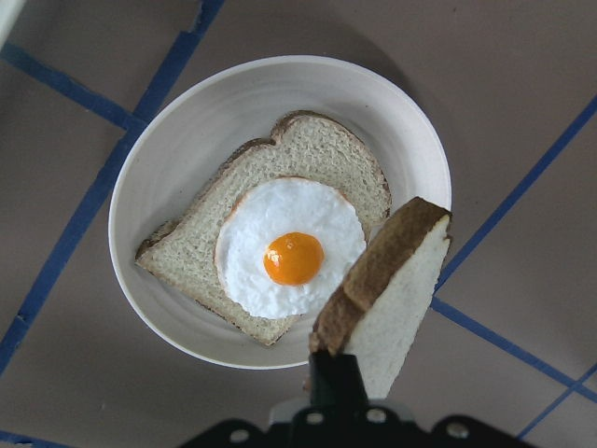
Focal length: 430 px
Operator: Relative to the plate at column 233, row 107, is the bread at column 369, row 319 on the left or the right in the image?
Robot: Right.
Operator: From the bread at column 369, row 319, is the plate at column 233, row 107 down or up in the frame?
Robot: Up.
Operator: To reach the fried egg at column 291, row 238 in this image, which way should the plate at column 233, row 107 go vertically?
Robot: Down.
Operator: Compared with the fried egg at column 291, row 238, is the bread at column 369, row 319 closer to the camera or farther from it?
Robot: Closer.
